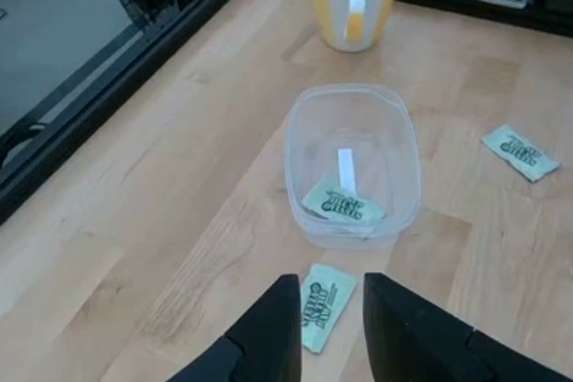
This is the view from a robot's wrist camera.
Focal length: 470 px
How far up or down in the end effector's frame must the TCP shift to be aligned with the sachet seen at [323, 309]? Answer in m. down by 0.120
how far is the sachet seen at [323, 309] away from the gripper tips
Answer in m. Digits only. 0.218
